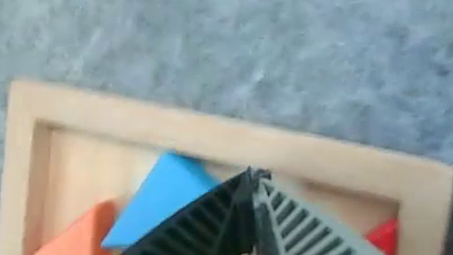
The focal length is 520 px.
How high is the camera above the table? 0.124 m
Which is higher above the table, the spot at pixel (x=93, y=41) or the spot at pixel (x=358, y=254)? the spot at pixel (x=358, y=254)
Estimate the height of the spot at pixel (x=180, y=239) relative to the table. 0.036 m
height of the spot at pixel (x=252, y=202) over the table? 0.015 m
